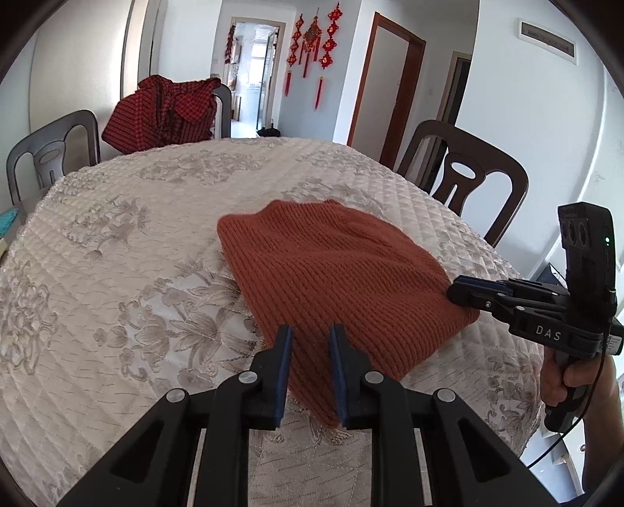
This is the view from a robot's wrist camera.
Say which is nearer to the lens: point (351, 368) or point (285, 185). point (351, 368)
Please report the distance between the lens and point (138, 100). ~0.527 metres
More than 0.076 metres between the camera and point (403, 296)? yes
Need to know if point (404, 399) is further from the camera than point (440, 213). no
